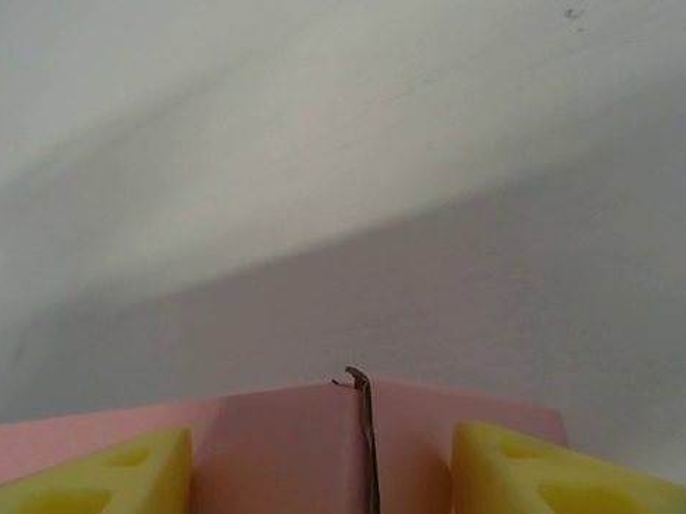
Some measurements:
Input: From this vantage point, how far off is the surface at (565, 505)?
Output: 74 mm
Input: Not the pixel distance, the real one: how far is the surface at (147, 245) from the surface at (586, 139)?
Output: 205 mm
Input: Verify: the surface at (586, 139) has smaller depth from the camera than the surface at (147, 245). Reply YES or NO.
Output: YES
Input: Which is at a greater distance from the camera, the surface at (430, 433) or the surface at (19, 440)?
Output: the surface at (19, 440)
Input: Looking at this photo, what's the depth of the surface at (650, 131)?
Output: 162 mm
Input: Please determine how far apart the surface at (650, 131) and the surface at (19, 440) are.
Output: 185 mm
